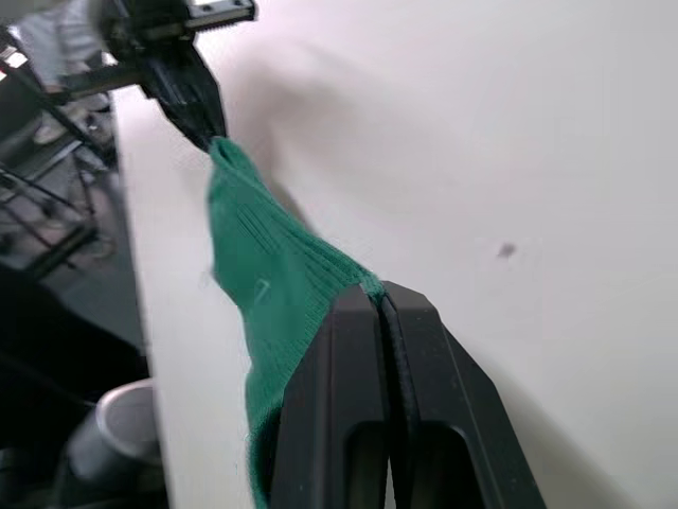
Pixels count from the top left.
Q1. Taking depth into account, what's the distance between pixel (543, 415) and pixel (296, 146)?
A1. 20.5 cm

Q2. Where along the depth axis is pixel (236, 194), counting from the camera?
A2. 20.3 cm

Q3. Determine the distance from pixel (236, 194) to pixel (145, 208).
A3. 14.6 cm

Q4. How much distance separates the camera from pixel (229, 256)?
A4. 20.5 cm

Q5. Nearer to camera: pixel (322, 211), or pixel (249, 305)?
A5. pixel (249, 305)

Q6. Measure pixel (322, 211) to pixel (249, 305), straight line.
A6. 6.8 cm

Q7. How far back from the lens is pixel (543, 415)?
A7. 13.1 cm

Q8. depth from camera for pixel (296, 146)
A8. 26.9 cm

